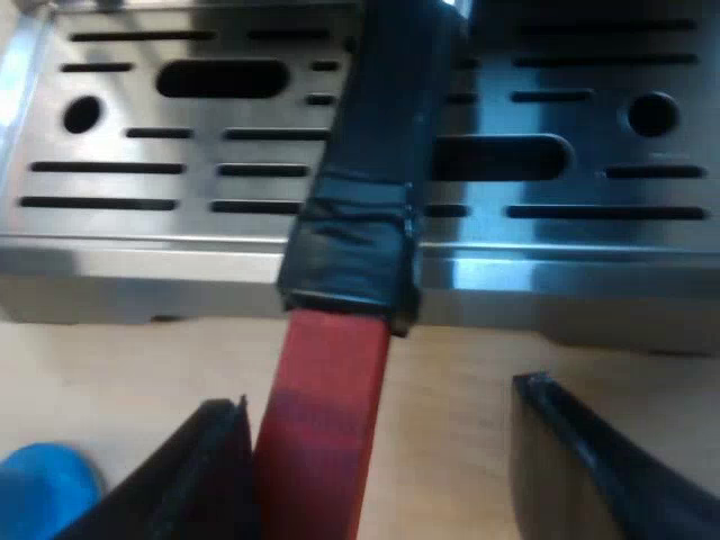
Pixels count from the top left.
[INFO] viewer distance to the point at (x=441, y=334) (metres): 0.29
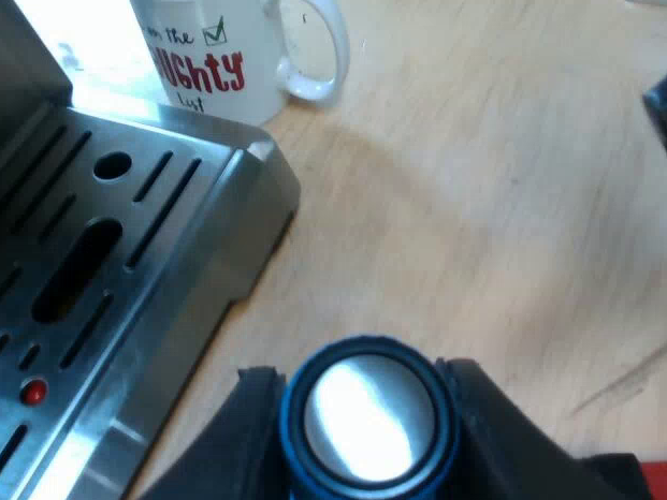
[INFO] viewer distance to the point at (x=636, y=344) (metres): 0.30
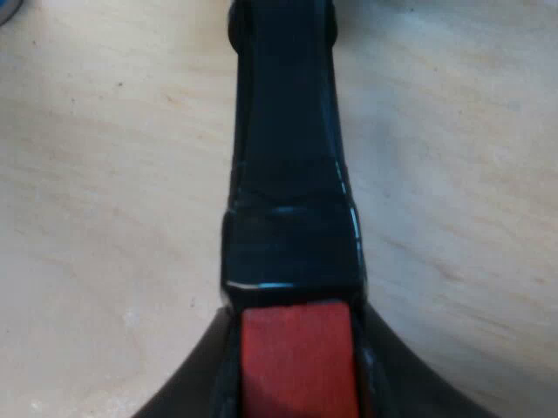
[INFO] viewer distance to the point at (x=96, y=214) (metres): 0.18
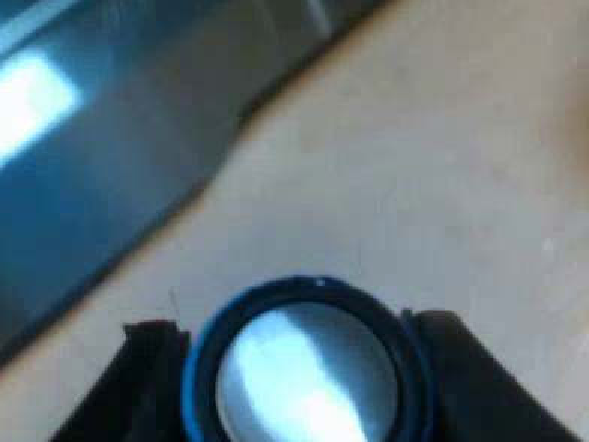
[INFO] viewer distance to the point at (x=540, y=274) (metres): 0.18
